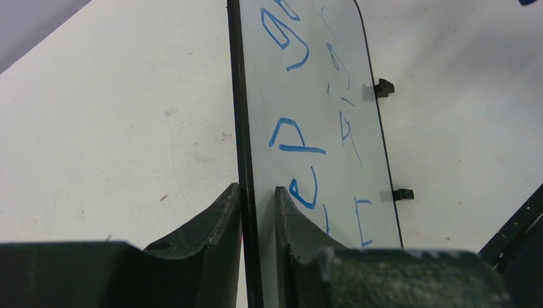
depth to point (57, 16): 487 millimetres
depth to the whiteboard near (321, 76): 243 millimetres
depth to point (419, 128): 408 millimetres
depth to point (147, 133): 434 millimetres
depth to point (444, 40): 434 millimetres
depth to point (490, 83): 415 millimetres
